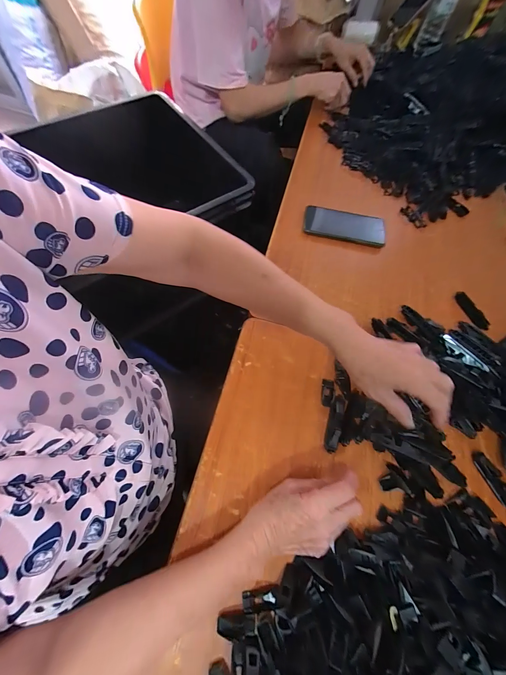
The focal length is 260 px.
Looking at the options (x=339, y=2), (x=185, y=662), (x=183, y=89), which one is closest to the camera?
(x=185, y=662)

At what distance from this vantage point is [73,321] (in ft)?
0.74

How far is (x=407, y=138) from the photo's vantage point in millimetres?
632

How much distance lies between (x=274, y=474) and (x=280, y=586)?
0.12m

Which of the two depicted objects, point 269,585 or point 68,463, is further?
point 269,585

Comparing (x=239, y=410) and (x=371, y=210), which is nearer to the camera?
(x=239, y=410)

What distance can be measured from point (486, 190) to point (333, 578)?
876 millimetres

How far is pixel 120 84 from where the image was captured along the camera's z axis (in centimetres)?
76.2

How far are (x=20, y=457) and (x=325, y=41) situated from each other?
1.17m

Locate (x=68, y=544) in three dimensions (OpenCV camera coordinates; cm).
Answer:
(-17.2, 19.2, 24.2)

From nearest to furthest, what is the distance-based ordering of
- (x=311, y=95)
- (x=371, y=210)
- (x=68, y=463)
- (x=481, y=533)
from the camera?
(x=68, y=463)
(x=481, y=533)
(x=371, y=210)
(x=311, y=95)

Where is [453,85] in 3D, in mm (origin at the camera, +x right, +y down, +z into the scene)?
(508, -639, 659)

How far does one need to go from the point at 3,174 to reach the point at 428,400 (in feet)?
1.31

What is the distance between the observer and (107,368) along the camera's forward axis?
260 mm

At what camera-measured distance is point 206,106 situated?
777 mm

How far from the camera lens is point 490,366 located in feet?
1.34

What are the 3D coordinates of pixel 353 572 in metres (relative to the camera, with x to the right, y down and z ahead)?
(0.115, 0.268, 0.297)

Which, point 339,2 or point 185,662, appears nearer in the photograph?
point 185,662

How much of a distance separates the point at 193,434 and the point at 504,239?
1063mm

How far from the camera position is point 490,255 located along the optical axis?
1.957 ft

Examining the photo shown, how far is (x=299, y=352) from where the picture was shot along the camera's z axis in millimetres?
422

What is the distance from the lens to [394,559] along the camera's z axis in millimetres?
308

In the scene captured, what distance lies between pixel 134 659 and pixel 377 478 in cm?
32.1
